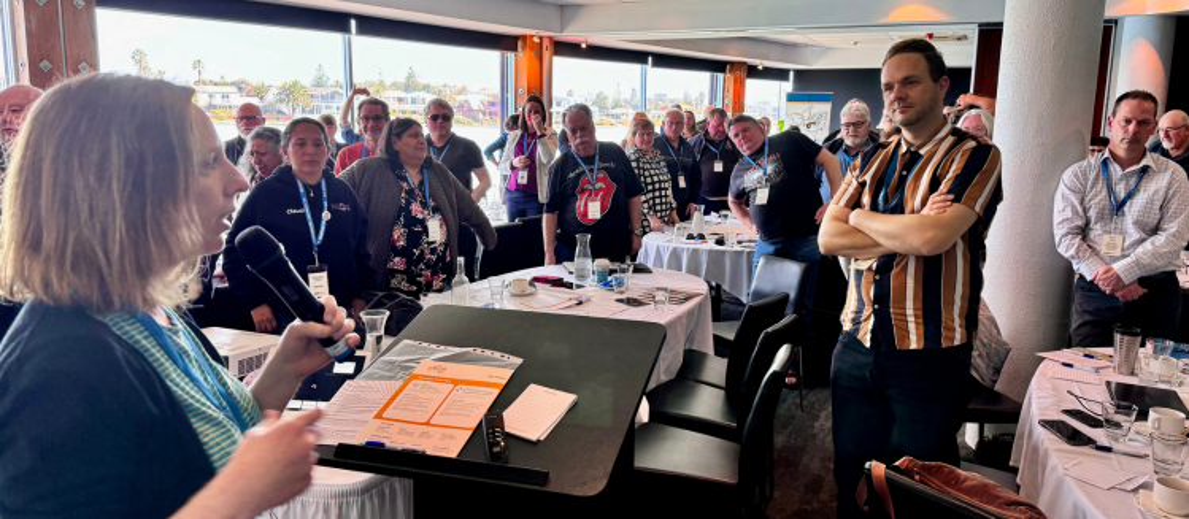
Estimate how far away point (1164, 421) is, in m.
1.625
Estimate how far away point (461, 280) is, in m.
2.913
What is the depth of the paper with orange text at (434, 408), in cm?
122.4
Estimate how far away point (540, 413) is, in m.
1.199
